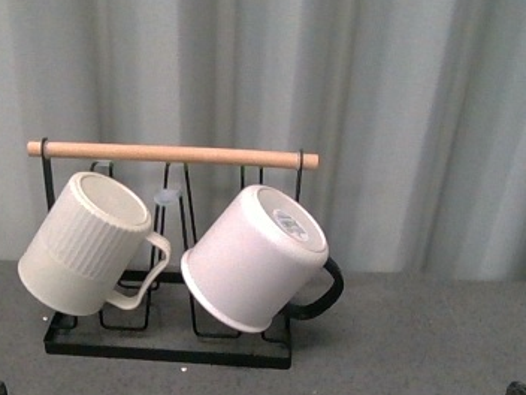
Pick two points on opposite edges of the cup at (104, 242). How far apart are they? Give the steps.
Real size ≈ 11.7 cm
Endpoints: (60, 312), (135, 195)
Size in pixels = √((135 − 60)² + (312 − 195)²) = 139 px
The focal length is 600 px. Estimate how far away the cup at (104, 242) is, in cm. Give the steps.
Distance = focal length × real size / size in pixels = 600 × 11.7 / 139 = 50.5 cm
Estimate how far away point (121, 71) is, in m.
0.608
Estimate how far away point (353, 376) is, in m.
0.529
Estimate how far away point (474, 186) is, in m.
0.668
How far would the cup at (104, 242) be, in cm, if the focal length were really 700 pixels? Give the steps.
Distance = focal length × real size / size in pixels = 700 × 11.7 / 139 = 58.9 cm
